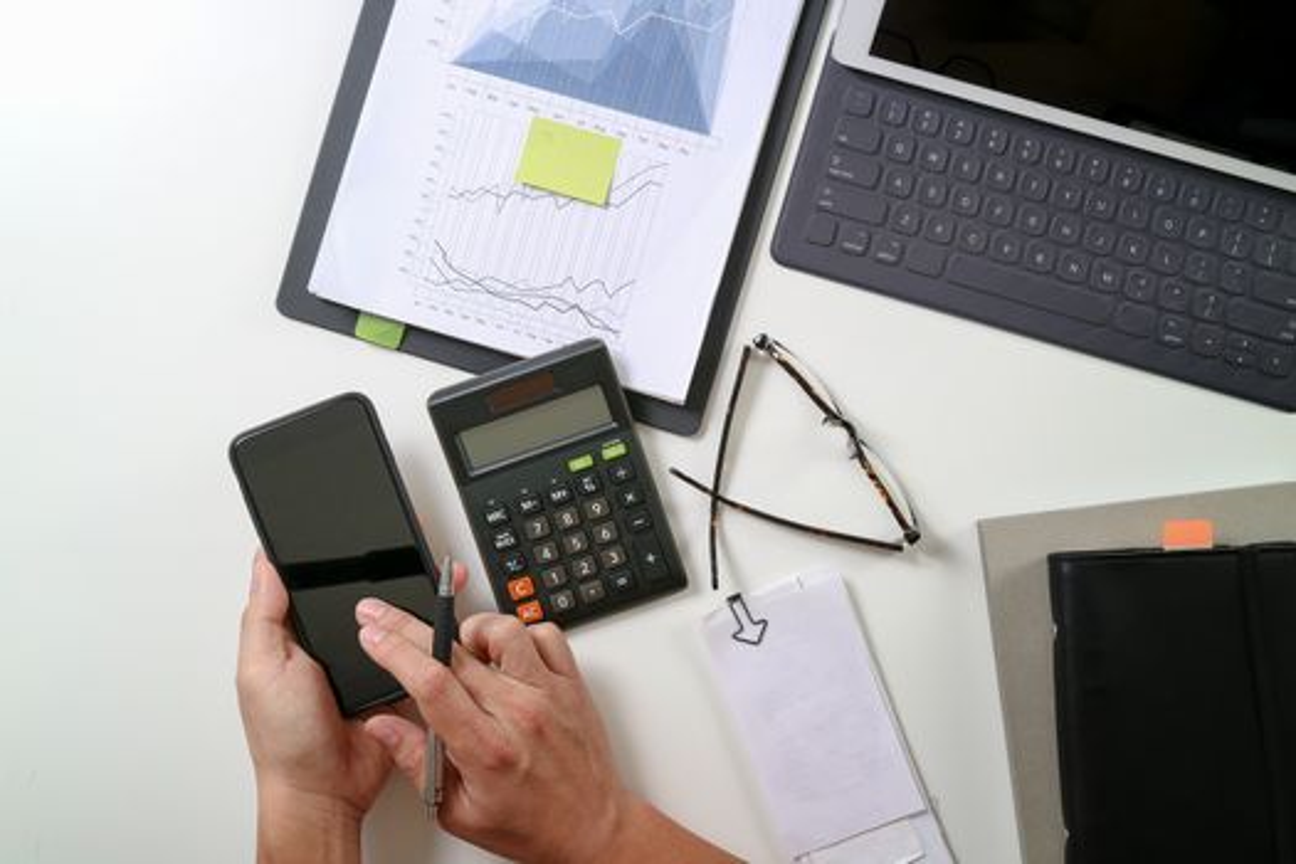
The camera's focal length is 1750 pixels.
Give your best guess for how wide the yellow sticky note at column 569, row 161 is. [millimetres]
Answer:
48
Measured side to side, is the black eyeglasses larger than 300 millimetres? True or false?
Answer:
False
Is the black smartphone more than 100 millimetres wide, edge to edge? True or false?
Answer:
False
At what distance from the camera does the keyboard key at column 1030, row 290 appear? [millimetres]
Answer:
903
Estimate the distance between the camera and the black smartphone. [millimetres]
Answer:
885
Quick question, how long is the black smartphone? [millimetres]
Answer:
154
